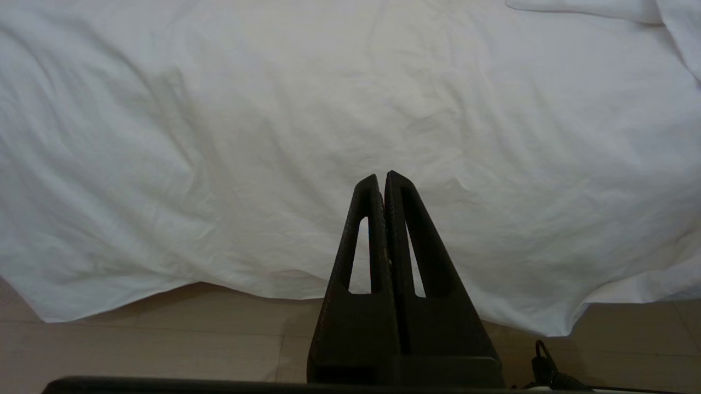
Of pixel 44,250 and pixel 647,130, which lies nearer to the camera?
Going with pixel 647,130.
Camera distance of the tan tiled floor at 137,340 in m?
Somewhere near 0.782m.
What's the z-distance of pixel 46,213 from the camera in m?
It's 0.482m away.
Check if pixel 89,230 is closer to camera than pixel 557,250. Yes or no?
No.
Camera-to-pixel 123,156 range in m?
Somewhere near 0.429m.
